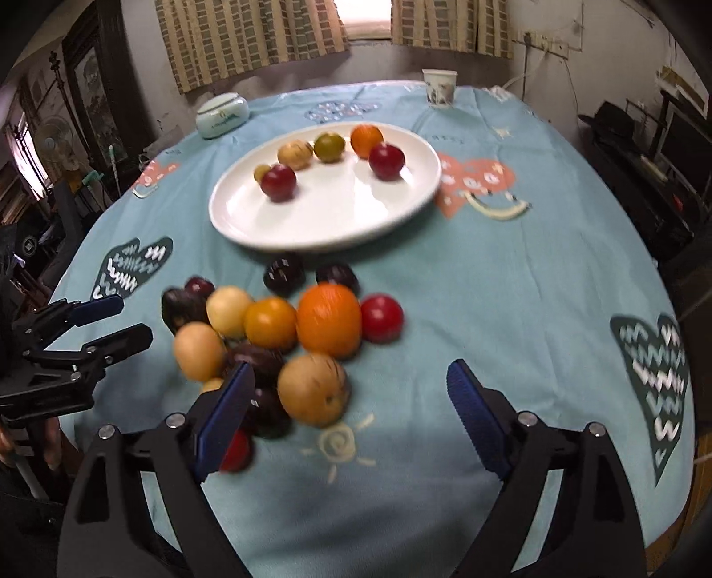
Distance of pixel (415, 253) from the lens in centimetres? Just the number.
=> 22.4
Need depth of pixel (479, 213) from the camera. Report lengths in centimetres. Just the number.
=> 24.2
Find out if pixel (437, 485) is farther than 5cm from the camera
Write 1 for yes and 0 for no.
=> 1
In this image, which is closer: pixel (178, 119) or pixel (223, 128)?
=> pixel (223, 128)
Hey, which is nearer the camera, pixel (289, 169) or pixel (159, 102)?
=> pixel (289, 169)
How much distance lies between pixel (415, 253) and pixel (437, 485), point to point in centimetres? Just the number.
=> 17.5
